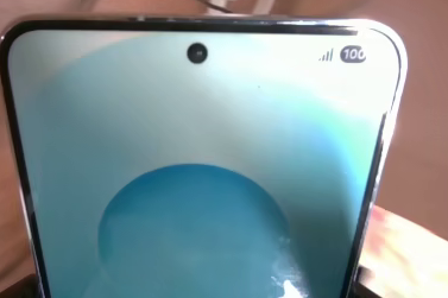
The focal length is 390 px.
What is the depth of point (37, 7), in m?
0.248
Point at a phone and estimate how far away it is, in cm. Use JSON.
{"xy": [201, 126], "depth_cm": 7.4}
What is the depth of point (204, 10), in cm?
45.1
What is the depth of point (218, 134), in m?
0.075
